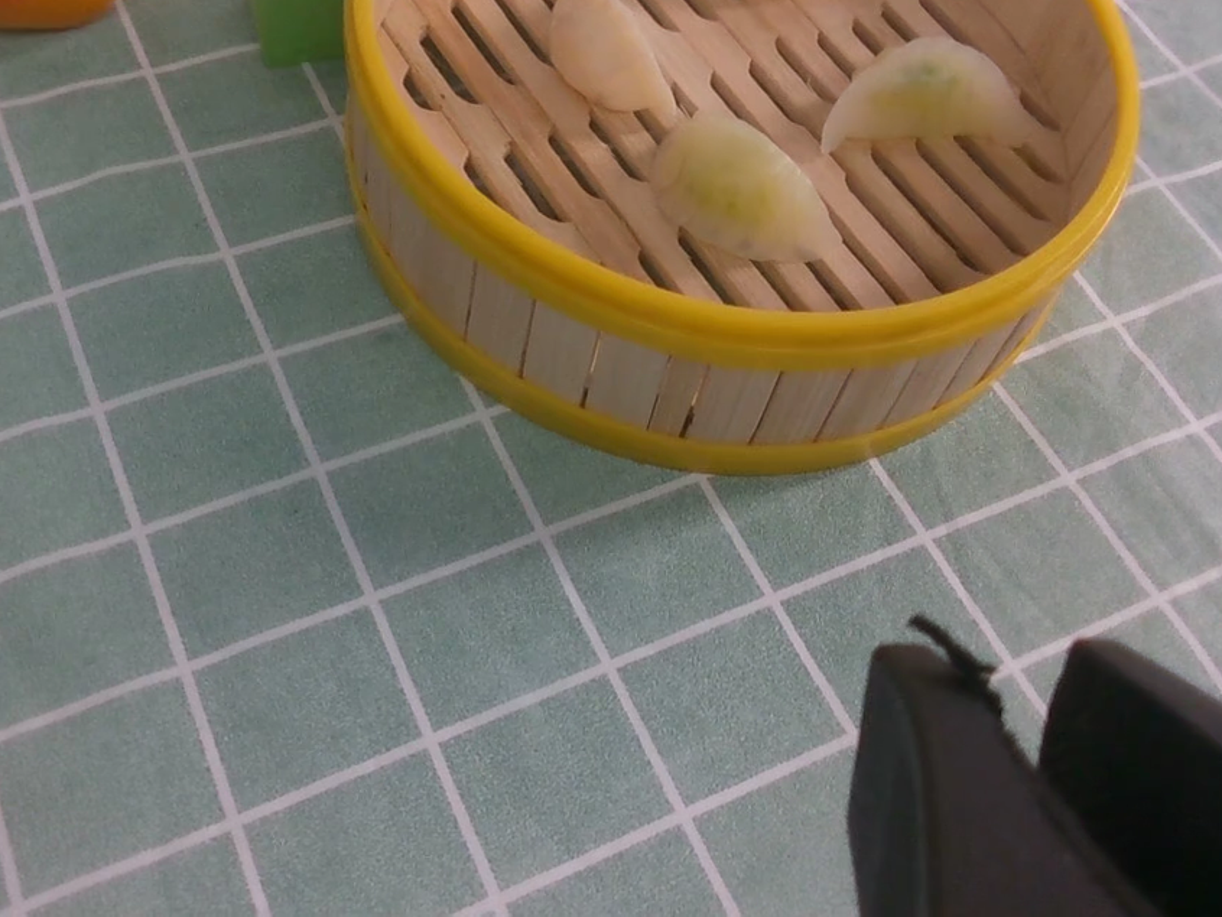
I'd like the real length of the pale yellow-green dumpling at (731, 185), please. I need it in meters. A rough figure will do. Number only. 0.06
